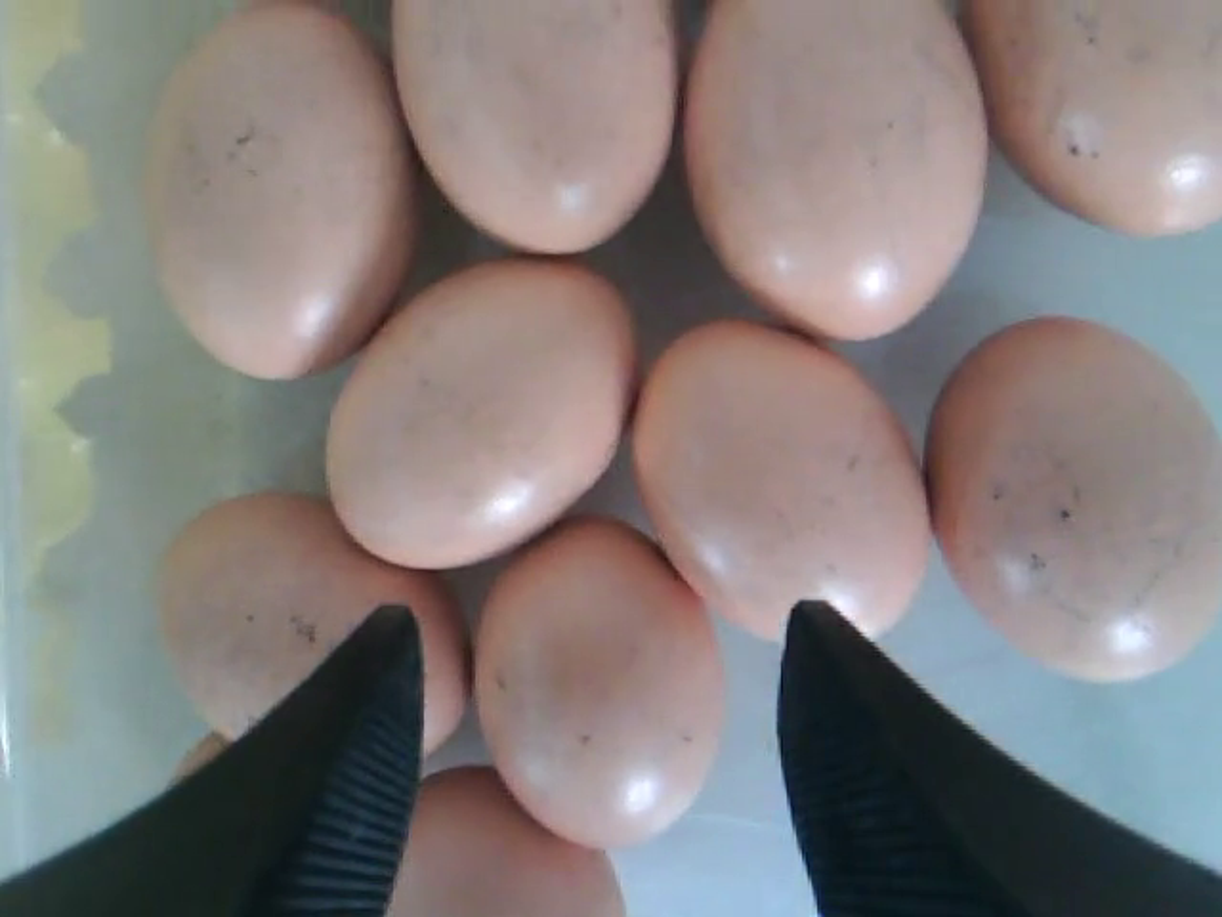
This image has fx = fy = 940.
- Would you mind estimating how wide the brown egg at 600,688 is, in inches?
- 1.6 inches.
